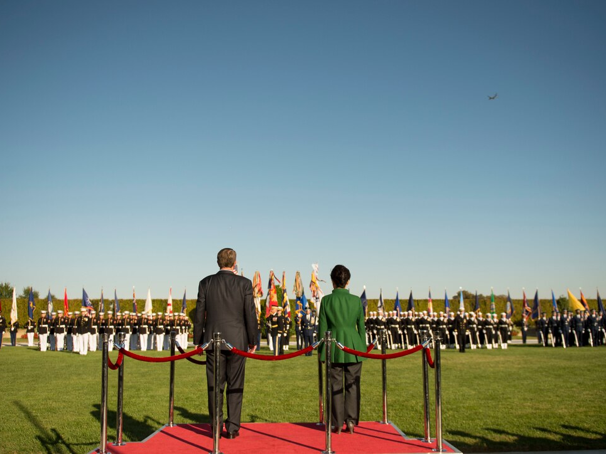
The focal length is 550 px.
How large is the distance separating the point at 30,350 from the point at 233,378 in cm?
2263

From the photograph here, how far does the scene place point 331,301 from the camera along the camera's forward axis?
21.5 feet

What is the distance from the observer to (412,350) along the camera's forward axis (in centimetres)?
591

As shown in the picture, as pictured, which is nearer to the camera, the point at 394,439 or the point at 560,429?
the point at 394,439

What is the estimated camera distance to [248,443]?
597 centimetres

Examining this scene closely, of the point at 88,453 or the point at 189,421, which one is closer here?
the point at 88,453

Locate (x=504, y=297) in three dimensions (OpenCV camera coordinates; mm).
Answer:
(19870, 6990, 54582)

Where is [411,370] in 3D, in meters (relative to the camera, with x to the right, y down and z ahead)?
(3.23, 4.28, 16.41)

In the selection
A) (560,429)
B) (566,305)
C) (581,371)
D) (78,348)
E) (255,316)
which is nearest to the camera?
(255,316)

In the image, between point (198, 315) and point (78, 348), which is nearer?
point (198, 315)

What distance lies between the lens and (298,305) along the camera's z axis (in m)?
27.1

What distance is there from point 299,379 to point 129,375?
4.66 metres

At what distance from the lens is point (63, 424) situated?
26.1 ft

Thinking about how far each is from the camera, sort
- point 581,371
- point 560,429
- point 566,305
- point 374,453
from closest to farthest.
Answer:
point 374,453 → point 560,429 → point 581,371 → point 566,305

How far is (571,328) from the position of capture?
30.0 m

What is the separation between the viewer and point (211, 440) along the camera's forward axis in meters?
6.18

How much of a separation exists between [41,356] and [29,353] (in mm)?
1723

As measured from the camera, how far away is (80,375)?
14477 millimetres

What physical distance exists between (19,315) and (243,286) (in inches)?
1648

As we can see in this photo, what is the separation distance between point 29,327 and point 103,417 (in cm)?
2905

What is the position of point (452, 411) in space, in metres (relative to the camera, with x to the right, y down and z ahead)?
(2.50, 3.09, 9.25)

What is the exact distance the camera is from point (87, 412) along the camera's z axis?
8918mm

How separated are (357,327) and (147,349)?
2548 cm
